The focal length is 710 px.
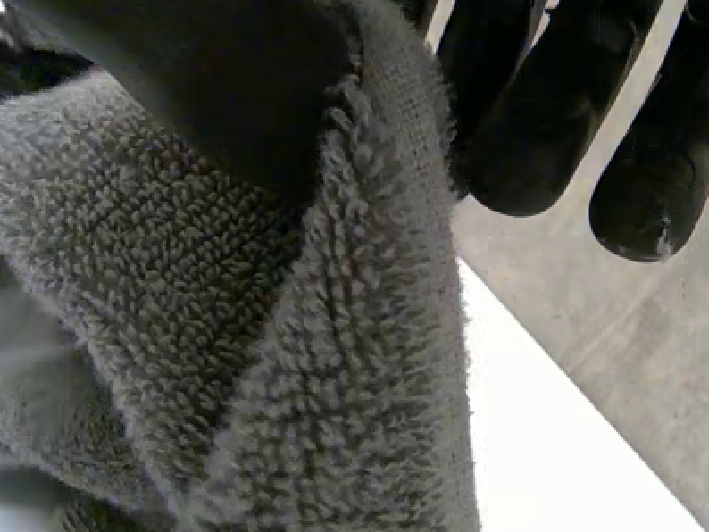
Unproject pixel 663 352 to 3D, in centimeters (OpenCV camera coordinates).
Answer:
(30.8, 8.7, 67.6)

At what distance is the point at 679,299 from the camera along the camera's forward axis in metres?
0.670

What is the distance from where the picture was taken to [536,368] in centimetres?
71.1

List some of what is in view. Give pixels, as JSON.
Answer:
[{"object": "towel", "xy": [290, 461]}]

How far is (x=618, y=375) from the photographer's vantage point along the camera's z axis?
2.316 ft

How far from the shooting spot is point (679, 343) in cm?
66.7

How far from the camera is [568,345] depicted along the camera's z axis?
74.5 cm

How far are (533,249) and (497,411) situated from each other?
9.85 inches

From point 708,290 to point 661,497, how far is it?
0.202 meters

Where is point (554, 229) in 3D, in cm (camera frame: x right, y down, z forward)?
(22.2, -4.1, 76.5)

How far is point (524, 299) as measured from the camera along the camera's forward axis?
0.786 m

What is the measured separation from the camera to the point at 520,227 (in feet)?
2.603

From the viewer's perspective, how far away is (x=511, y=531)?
465 mm

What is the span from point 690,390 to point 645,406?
48mm
